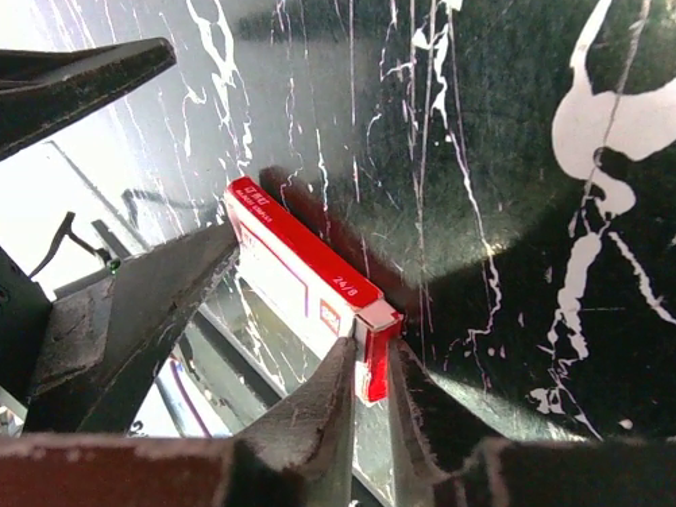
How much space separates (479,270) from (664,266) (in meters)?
0.039

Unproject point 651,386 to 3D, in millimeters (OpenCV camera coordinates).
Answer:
(52, 22, 83)

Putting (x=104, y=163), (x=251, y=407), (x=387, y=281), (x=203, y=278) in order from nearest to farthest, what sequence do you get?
(x=387, y=281)
(x=203, y=278)
(x=251, y=407)
(x=104, y=163)

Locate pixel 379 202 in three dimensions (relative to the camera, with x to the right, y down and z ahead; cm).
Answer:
(1.0, -1.2, 12.7)

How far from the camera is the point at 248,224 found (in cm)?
17.5

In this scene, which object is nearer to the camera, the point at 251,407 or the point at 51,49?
the point at 251,407

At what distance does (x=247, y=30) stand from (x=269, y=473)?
13.0 cm

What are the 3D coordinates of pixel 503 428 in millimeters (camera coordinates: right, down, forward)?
(40, 42, 123)

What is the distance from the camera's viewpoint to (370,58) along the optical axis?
4.26 inches

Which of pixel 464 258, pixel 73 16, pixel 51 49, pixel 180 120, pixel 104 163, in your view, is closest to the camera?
pixel 464 258

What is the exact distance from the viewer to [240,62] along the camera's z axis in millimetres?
156

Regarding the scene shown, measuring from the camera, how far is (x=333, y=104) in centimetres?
12.6

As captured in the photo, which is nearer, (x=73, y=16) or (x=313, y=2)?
(x=313, y=2)

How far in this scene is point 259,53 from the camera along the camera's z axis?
145 mm

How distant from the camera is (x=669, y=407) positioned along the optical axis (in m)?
0.082

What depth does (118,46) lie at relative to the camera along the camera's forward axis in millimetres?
151

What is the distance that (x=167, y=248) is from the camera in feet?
0.647

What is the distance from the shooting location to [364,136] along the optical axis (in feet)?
0.396

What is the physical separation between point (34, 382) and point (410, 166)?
0.136 m

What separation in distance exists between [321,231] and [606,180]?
0.310ft

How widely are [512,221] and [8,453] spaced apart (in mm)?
82

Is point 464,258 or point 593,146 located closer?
point 593,146
